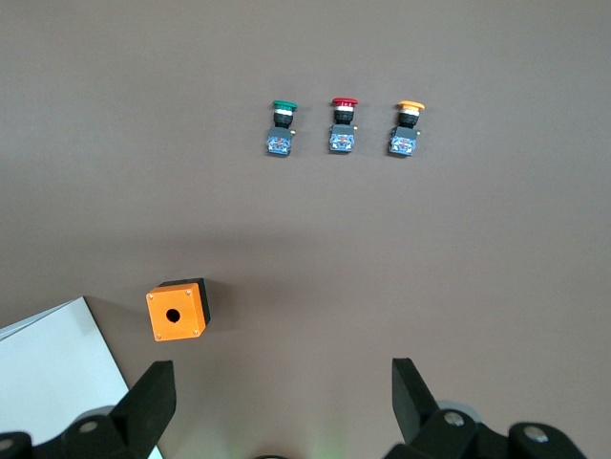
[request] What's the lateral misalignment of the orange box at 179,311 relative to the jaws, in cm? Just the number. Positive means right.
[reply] -18.1
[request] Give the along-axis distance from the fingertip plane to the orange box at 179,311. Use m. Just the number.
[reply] 0.388
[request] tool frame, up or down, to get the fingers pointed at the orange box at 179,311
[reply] down
